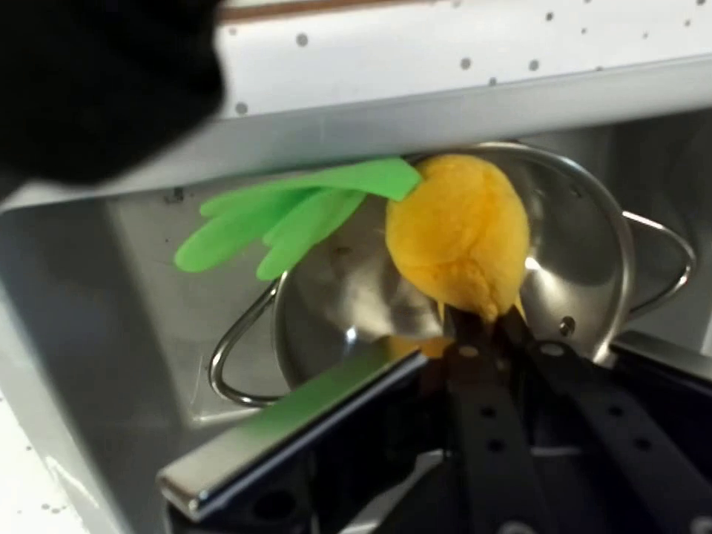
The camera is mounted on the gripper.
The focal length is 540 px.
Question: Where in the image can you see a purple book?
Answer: There isn't a purple book in this view.

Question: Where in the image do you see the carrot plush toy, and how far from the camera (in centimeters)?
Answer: (461, 233), 14.6 cm

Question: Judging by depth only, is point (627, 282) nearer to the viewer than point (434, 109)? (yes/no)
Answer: No

